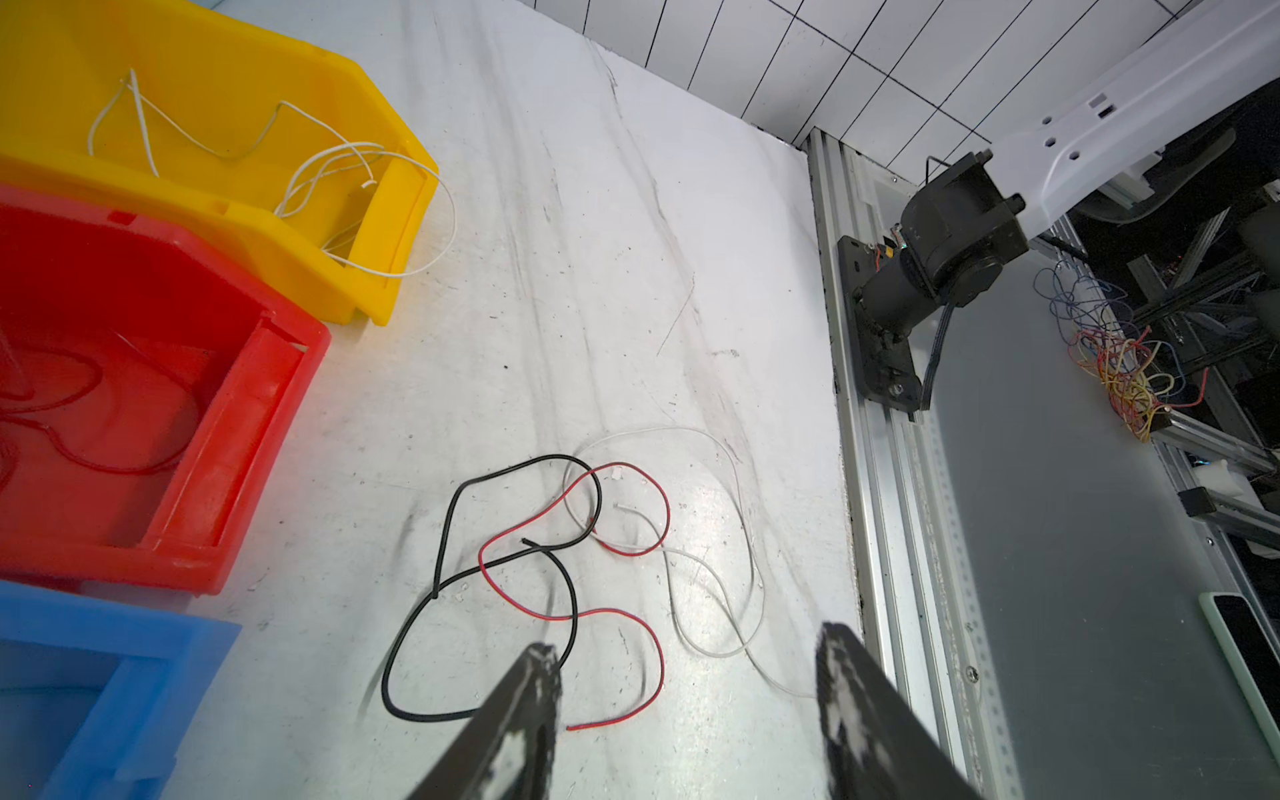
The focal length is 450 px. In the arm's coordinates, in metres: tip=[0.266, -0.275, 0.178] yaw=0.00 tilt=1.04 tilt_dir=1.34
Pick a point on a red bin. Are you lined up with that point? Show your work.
Red bin: at (157, 359)
Where the gripper would land if lowered vertically: (544, 669)
Offset right in the picture ≈ -0.197 m
Offset up in the picture ≈ 0.118 m
Picture right, in the arm's axes = (cos(yaw), sin(yaw)) = (cos(0.00), sin(0.00)) = (1.000, 0.000)
Picture up, in the arm's axes = (-sin(yaw), cos(yaw)) = (0.000, 1.000)
Move = offset right × picture right + offset up × picture up = -0.197 × (1.000, 0.000) + 0.118 × (0.000, 1.000) = (-0.197, 0.118) m
Goal = tip + move = (0.266, -0.275) + (-0.197, 0.118) = (0.069, -0.157) m
Distance to move = √((-0.197)² + 0.118²) = 0.230 m
Lined up (within 0.02 m)? 0.230 ≥ 0.02, so no
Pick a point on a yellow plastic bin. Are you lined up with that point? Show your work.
Yellow plastic bin: at (215, 71)
Where the gripper would land if lowered vertically: (544, 669)
Offset right in the picture ≈ -0.207 m
Offset up in the picture ≈ 0.247 m
Picture right, in the arm's axes = (cos(yaw), sin(yaw)) = (cos(0.00), sin(0.00)) = (1.000, 0.000)
Picture up, in the arm's axes = (-sin(yaw), cos(yaw)) = (0.000, 1.000)
Move = offset right × picture right + offset up × picture up = -0.207 × (1.000, 0.000) + 0.247 × (0.000, 1.000) = (-0.207, 0.247) m
Goal = tip + move = (0.266, -0.275) + (-0.207, 0.247) = (0.059, -0.028) m
Distance to move = √((-0.207)² + 0.247²) = 0.322 m
Lined up (within 0.02 m)? 0.322 ≥ 0.02, so no
